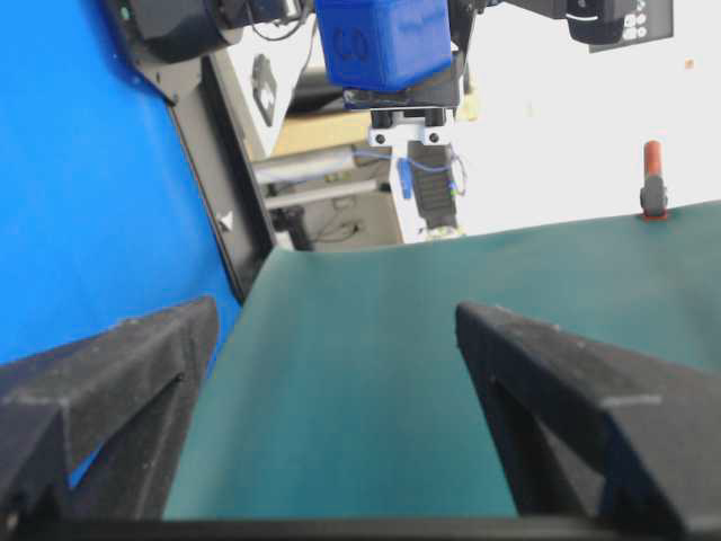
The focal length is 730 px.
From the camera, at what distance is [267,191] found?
8.273ft

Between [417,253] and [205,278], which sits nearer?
[205,278]

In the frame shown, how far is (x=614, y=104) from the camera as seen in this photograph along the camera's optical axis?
2.436 meters

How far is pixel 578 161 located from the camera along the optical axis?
2512 mm

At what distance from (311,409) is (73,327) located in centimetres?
25.9

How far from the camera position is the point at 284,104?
129.0 cm

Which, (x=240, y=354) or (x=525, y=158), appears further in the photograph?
(x=525, y=158)

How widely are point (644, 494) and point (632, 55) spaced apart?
256.3cm

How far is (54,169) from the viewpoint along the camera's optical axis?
1.901 feet

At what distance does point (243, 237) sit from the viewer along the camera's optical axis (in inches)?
36.83

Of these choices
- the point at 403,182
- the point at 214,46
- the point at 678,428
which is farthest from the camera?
the point at 403,182

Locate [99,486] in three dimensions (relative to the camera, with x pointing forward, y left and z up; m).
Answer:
(0.119, 0.041, -0.033)

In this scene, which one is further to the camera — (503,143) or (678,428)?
(503,143)

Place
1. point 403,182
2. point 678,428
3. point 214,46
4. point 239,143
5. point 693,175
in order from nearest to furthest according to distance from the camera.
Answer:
point 678,428 → point 214,46 → point 239,143 → point 403,182 → point 693,175

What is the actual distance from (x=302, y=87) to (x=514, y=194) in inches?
32.74

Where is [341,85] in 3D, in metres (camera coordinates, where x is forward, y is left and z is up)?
(0.311, 0.006, 0.083)

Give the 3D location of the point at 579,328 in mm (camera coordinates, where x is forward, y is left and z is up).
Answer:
(756, -232, -50)

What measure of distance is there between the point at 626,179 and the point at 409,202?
817mm

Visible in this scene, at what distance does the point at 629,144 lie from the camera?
2.480 m

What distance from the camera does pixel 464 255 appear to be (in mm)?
937

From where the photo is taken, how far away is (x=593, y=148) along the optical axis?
2.493m

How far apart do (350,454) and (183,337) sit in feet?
1.867

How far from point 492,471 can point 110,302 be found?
1.184ft
